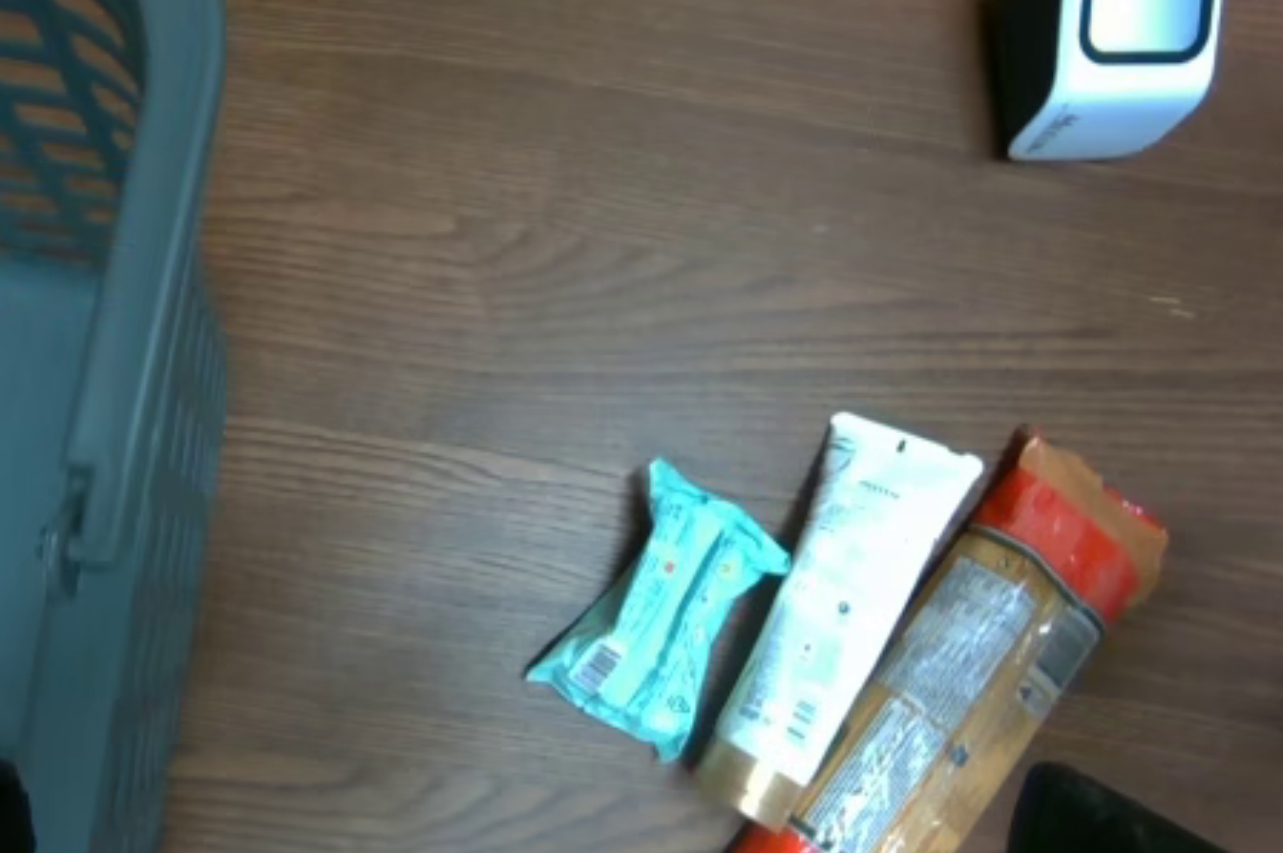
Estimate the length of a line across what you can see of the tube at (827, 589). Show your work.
Physical span ≈ 20.6 cm
Opposite edges: (715, 796), (911, 437)
Span in pixels = sqrt((911 - 715)^2 + (796 - 437)^2) = 409 px
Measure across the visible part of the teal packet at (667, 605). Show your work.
Physical span ≈ 12.1 cm
Opposite edges: (600, 719), (728, 502)
Span in pixels = sqrt((728 - 600)^2 + (719 - 502)^2) = 252 px
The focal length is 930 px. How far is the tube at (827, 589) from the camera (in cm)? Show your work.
Distance = focal length * physical span / span in pixels = 930 * 20.6 / 409 = 46.8 cm
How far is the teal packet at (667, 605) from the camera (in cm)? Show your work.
Distance = focal length * physical span / span in pixels = 930 * 12.1 / 252 = 44.7 cm
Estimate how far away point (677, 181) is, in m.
0.506
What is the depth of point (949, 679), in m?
0.455
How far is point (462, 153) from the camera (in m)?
0.496
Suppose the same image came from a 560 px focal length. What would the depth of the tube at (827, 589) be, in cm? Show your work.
Distance = focal length * physical span / span in pixels = 560 * 20.6 / 409 = 28.2 cm
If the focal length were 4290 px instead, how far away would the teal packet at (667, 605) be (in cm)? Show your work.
Distance = focal length * physical span / span in pixels = 4290 * 12.1 / 252 = 206.0 cm
